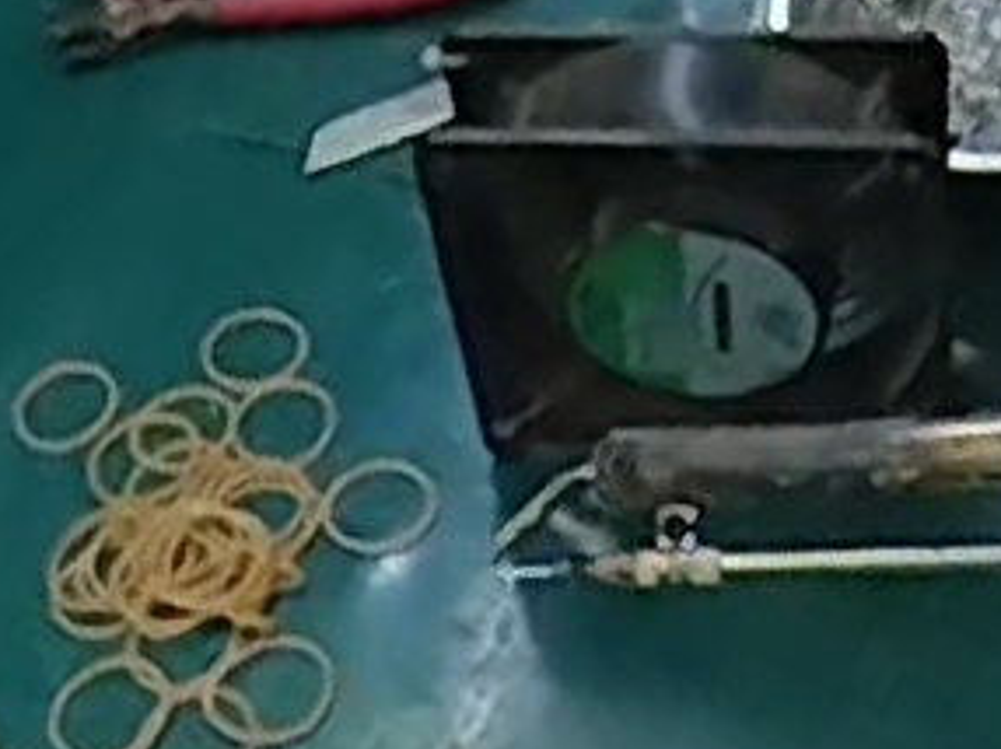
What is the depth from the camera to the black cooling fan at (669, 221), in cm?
55.6
